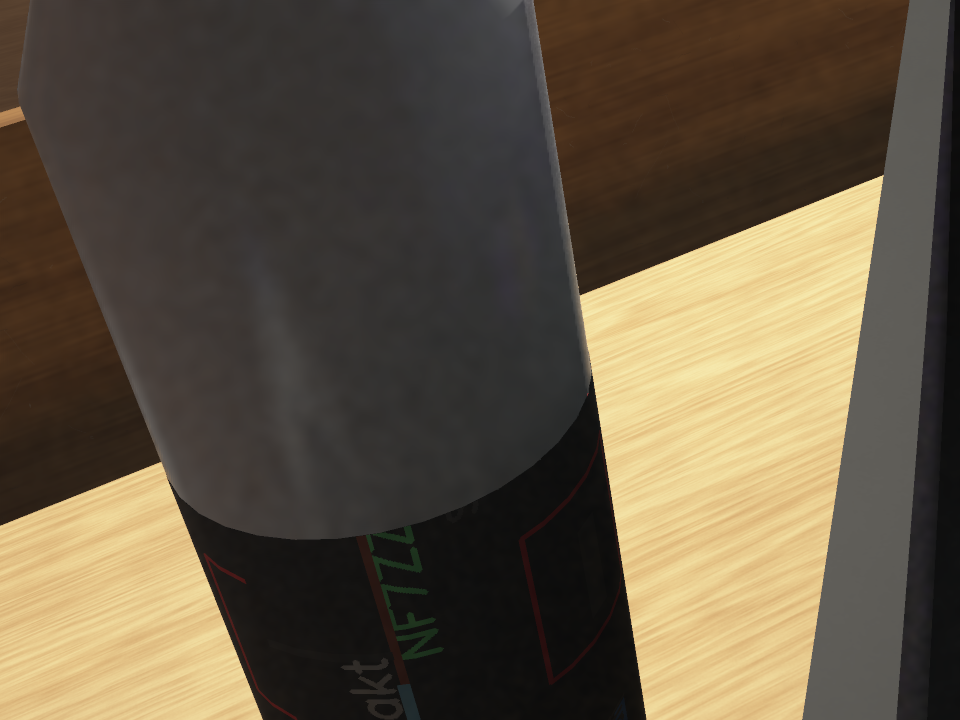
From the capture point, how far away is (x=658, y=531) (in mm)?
437

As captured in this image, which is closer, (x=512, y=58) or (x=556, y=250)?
(x=512, y=58)

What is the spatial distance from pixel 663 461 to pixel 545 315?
0.261 metres

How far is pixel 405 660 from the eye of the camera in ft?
0.765

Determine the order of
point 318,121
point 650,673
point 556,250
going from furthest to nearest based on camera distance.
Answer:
point 650,673 > point 556,250 > point 318,121

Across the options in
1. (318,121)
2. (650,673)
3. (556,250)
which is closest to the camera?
(318,121)

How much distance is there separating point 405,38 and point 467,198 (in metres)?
0.027

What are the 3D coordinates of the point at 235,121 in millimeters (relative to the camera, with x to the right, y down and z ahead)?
(-34, -34, 176)

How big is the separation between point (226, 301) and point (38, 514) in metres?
0.357

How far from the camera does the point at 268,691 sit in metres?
0.255

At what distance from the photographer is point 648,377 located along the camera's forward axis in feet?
1.696

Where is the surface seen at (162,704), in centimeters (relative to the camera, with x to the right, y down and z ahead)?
(-10.4, 11.3, 41.0)

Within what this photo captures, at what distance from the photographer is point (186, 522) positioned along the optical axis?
0.244 m

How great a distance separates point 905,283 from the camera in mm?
227

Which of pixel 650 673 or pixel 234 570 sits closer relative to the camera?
pixel 234 570

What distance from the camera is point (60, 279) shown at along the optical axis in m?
0.538

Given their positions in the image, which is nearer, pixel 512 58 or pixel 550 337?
pixel 512 58

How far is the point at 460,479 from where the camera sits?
216 millimetres

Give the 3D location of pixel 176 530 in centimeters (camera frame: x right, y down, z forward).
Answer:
(-11.8, 6.6, 48.7)

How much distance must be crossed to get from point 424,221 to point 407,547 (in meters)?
0.061

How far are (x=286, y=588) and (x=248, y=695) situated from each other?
19.5 centimetres

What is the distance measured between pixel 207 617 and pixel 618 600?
0.716 feet

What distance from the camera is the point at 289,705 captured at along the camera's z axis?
252 millimetres
